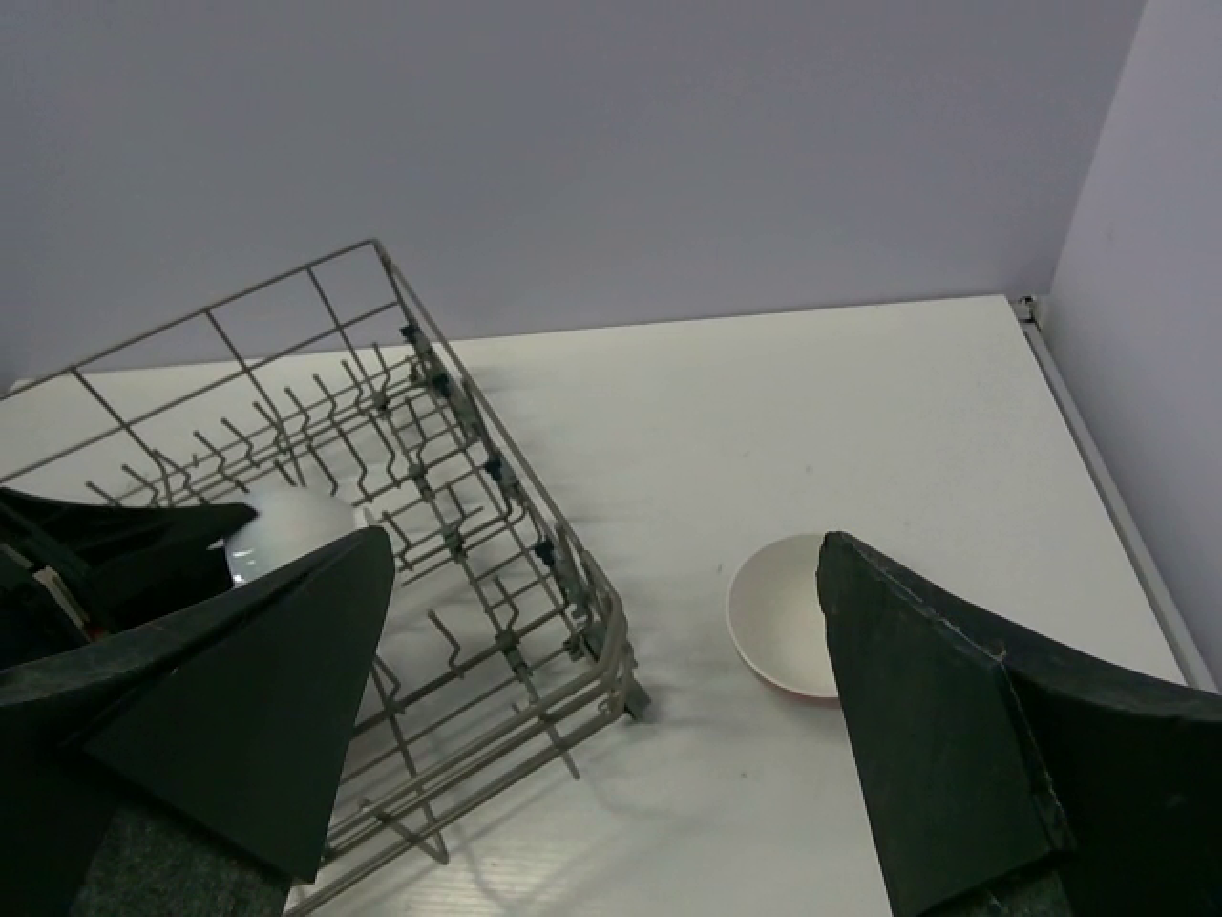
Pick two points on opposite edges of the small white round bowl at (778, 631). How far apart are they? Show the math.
Physical size ≈ 9.7 cm
Edges: (771, 543), (785, 689)
Size in the image = √((785 - 771)² + (689 - 543)²) = 147 px
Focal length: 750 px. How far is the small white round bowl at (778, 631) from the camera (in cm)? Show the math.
Depth = focal length × physical size / size in the image = 750 × 9.7 / 147 = 49.5 cm
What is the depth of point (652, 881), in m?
0.436
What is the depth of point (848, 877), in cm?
42.4
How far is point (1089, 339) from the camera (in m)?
0.646
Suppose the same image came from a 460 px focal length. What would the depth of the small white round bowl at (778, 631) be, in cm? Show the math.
Depth = focal length × physical size / size in the image = 460 × 9.7 / 147 = 30.4 cm
